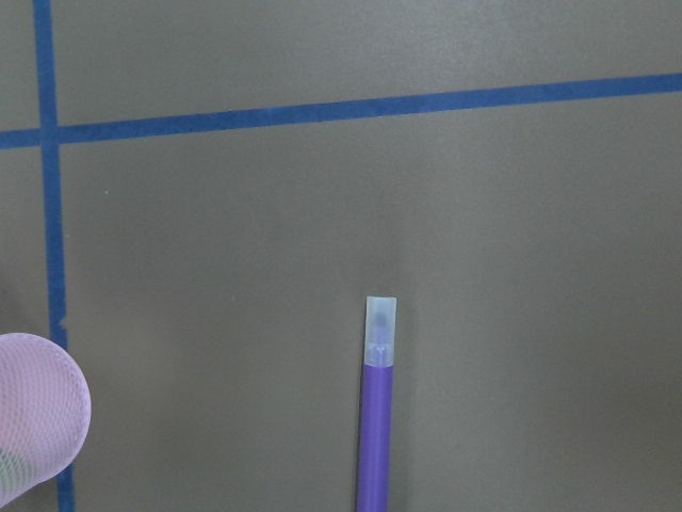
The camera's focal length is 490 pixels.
Quick one: depth of the surface at (82, 245)?
around 0.271 m
How far is the surface at (663, 269) to the surface at (232, 387)?
around 0.239 m
How far away does the surface at (412, 66) sit from the point where this was shot?
around 0.268 m
How far away from the viewer does the surface at (541, 51) sit?
around 0.266 m
What distance separates the surface at (663, 269) from the camera?
around 0.261 m
What is the direct line distance between the surface at (573, 22) and the surface at (484, 160)?
around 0.089 m
